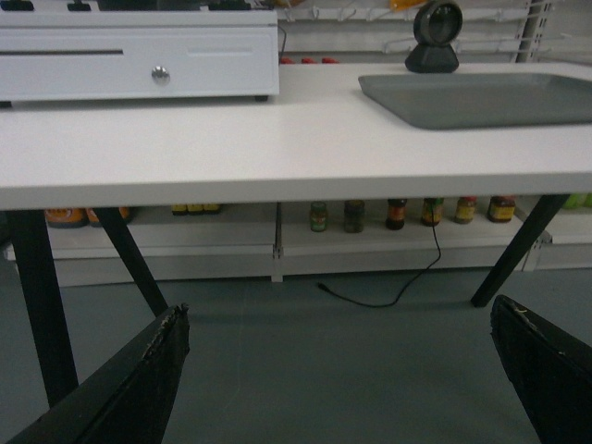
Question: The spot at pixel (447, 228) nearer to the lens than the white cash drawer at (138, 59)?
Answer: no

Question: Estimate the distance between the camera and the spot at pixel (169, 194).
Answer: 35.0 cm

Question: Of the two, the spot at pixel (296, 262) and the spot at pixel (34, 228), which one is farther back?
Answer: the spot at pixel (296, 262)

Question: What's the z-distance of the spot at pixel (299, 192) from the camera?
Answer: 36.2 cm

